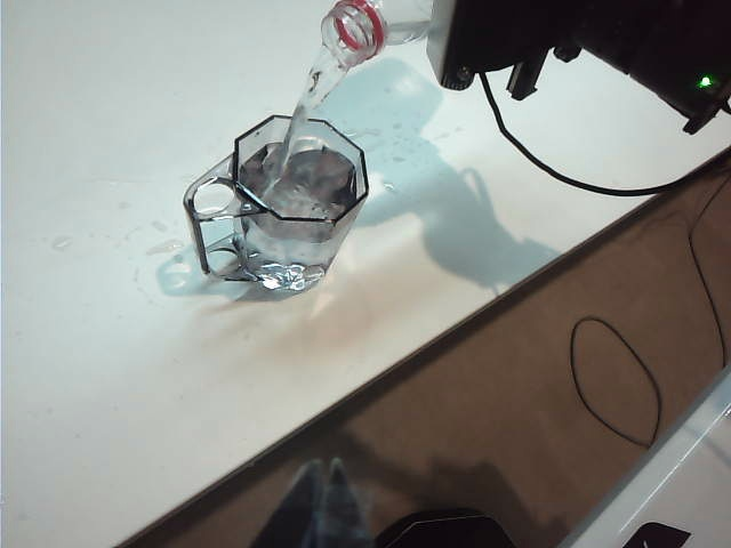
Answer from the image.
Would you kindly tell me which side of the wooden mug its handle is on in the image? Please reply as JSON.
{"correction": "The mug is not wooden; it is clear and see-through.", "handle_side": "left"}
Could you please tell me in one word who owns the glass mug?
Unknown
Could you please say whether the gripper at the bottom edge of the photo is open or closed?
It looks closed.
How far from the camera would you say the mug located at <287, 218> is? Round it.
0.29 meters
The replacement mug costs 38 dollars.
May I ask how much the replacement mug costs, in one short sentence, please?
The replacement mug costs 38 dollars.
